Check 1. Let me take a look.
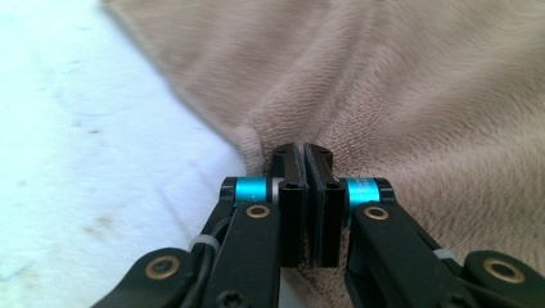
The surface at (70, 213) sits 128 millimeters from the camera.
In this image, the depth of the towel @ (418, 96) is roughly 149 millimeters.
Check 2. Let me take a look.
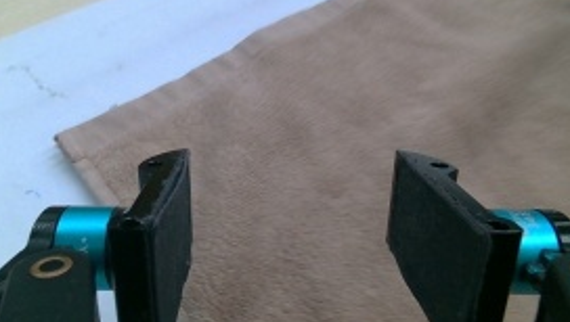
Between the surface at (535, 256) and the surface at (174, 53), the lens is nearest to the surface at (535, 256).
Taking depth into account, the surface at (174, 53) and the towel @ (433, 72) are 150 millimeters apart.
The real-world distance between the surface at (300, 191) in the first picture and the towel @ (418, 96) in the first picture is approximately 107 millimeters.
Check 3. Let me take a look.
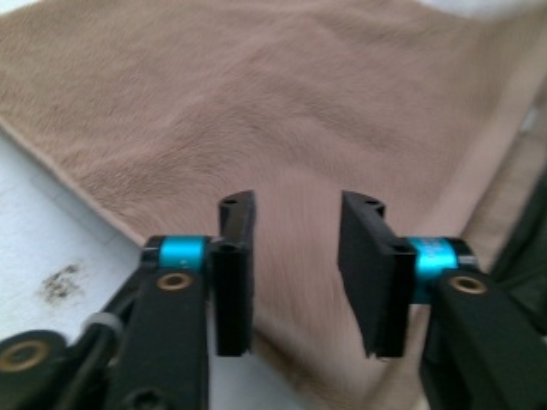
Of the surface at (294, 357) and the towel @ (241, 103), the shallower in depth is the surface at (294, 357).
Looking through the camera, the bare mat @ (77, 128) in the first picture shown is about 152 millimeters away.
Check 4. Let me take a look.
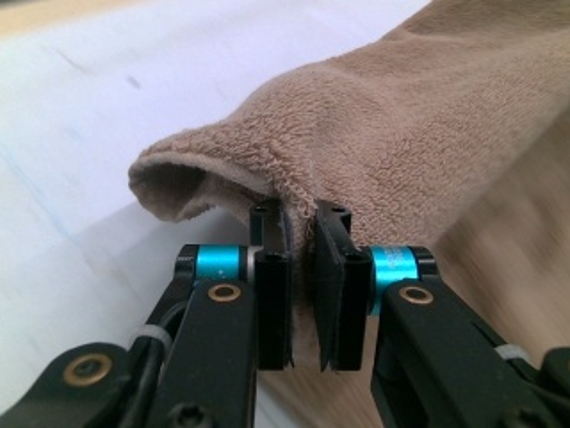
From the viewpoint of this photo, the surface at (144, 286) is 167 millimeters away.
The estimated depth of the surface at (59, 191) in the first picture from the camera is 134 millimeters.
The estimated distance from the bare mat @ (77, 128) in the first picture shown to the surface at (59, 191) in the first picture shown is 37 millimeters.
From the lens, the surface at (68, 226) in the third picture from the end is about 77 millimeters away.
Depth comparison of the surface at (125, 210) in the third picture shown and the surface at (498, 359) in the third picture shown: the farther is the surface at (125, 210) in the third picture shown.
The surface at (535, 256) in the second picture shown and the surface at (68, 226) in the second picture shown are 80 millimeters apart.
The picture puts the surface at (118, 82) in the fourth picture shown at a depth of 248 millimeters.
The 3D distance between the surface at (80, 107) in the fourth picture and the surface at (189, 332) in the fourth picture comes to 216 millimeters.
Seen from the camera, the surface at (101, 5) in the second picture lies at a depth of 283 millimeters.
